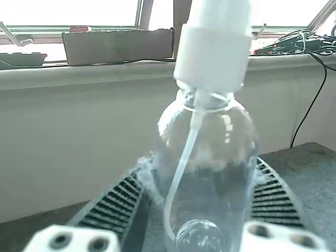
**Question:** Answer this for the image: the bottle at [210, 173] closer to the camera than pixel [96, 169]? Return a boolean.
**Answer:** True

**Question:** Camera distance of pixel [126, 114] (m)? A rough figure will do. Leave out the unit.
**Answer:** 0.47

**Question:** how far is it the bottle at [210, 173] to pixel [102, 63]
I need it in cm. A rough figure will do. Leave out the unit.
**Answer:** 35

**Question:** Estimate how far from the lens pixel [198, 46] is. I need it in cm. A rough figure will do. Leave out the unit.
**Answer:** 9

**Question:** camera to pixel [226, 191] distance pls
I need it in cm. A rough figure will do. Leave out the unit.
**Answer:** 11

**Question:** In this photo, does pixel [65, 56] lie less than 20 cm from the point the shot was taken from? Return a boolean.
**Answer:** False

